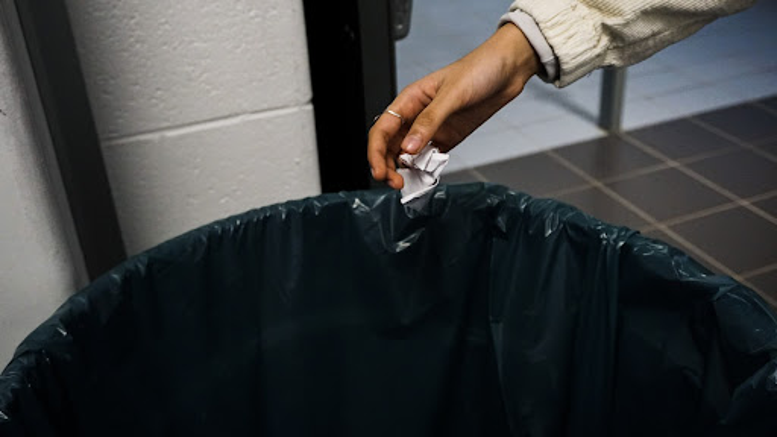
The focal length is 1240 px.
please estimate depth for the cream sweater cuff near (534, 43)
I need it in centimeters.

~109.4 centimeters

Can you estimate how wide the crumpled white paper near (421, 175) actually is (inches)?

~1.5 inches

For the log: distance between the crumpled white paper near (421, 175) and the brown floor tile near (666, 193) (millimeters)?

~1191 millimeters

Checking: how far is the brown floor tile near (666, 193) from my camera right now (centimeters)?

~218.3 centimeters

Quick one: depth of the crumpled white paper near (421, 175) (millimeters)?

~1085 millimeters

